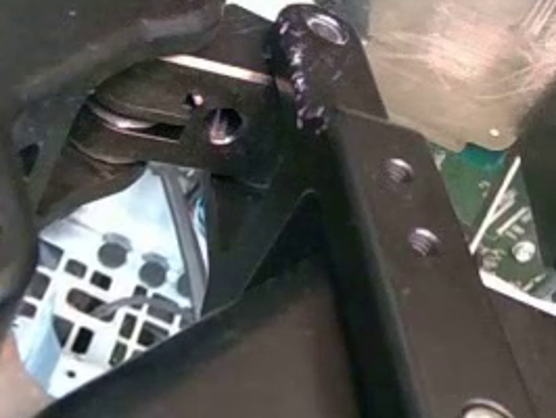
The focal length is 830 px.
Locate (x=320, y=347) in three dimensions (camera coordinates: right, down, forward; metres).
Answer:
(0.004, 0.012, 0.073)

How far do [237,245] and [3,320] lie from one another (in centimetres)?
4.3

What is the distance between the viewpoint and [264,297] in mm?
76

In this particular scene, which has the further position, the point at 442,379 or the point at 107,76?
the point at 107,76

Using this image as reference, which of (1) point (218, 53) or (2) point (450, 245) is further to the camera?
(1) point (218, 53)

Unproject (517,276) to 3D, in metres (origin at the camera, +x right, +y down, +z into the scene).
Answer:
(0.086, 0.025, 0.294)

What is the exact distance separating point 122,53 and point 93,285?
237mm

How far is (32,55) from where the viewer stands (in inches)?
3.28

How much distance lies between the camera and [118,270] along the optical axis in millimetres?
325

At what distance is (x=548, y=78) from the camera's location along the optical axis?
0.468 ft

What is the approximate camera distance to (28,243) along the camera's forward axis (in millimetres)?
68

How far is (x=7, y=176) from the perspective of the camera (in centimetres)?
7.1

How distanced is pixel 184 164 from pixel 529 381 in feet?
0.166

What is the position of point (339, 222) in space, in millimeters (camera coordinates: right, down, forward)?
(6, 1, 80)

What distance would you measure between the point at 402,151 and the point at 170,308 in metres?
0.243

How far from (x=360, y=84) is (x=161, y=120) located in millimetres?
25

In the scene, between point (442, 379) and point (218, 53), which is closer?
point (442, 379)

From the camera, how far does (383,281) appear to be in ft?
0.236

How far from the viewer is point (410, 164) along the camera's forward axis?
0.285 feet

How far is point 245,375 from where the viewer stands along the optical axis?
0.068m
